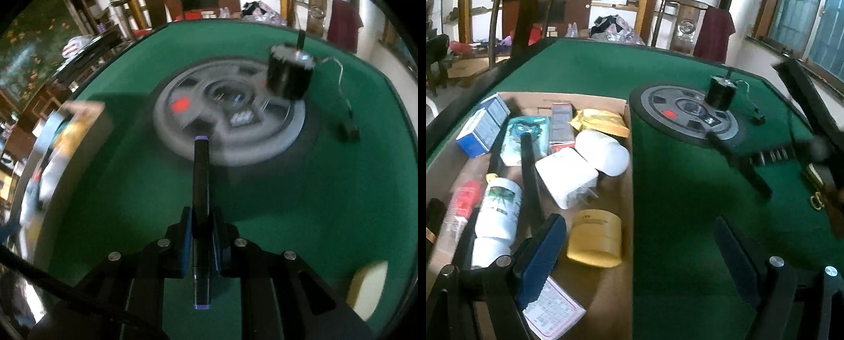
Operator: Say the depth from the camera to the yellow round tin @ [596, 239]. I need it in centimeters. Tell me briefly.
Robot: Roughly 14.3 cm from the viewpoint.
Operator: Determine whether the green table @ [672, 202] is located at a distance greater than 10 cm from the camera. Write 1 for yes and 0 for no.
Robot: 1
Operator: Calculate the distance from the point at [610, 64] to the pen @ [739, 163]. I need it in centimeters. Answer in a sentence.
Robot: The distance is about 38.9 cm.
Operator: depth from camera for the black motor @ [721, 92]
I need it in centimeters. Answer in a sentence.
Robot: The depth is 38.1 cm.
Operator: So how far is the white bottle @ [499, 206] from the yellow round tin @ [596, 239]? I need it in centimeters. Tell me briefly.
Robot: 8.0 cm or so.
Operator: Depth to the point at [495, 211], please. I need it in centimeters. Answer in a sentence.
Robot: It's roughly 13.8 cm from the lens.
